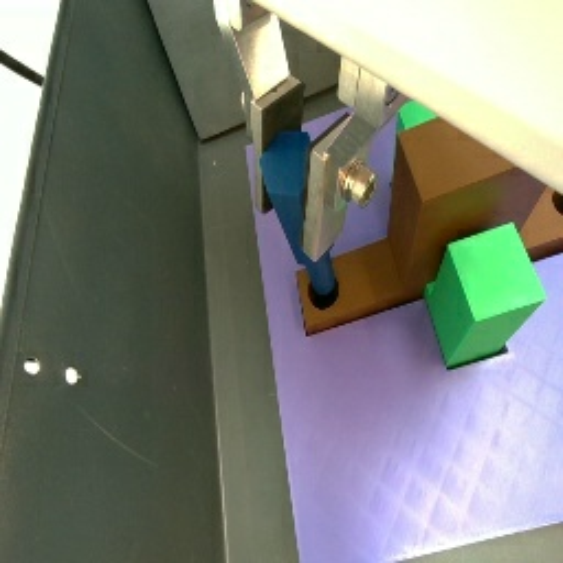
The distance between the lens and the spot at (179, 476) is 22 cm.
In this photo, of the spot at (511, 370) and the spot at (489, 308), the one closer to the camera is the spot at (489, 308).
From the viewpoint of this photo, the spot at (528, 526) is 16 cm away.
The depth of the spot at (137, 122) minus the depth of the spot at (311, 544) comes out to 10 cm.
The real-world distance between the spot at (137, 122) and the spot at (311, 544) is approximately 27 cm.
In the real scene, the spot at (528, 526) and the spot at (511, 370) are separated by 6 cm, point to point.
